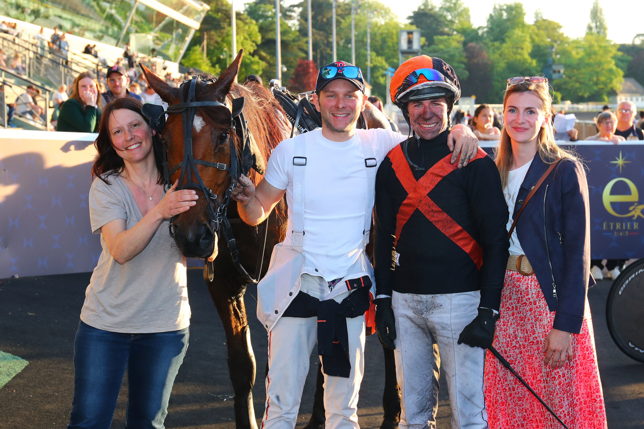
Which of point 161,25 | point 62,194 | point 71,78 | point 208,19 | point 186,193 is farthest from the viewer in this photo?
point 208,19

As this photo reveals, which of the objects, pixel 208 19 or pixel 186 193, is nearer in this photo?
pixel 186 193

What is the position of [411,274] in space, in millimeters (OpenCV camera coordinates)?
(425, 283, 2592)

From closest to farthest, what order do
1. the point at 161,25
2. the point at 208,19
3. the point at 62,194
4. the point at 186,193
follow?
1. the point at 186,193
2. the point at 62,194
3. the point at 161,25
4. the point at 208,19

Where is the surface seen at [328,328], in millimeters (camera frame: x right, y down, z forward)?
(31, 534, 2576)

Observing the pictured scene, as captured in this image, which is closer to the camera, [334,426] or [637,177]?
[334,426]

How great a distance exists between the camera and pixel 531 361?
268 centimetres

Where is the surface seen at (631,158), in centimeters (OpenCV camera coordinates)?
(377, -68, 666)

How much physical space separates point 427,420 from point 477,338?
1.72 ft

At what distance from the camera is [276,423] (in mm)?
2617

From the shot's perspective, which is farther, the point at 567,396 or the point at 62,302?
the point at 62,302

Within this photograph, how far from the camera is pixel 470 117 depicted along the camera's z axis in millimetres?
22859

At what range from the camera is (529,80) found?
2.73m

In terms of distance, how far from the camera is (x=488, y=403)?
2.83 meters

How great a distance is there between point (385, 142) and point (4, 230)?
470 cm

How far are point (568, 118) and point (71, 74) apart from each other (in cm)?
1545

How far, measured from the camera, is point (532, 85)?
270cm

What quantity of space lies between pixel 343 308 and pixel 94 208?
1.24 m

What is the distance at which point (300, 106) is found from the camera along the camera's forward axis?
396 centimetres

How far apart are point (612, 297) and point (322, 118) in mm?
3220

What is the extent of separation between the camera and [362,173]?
2.71 metres

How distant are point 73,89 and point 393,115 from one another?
31.5 metres

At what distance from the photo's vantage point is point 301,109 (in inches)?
155
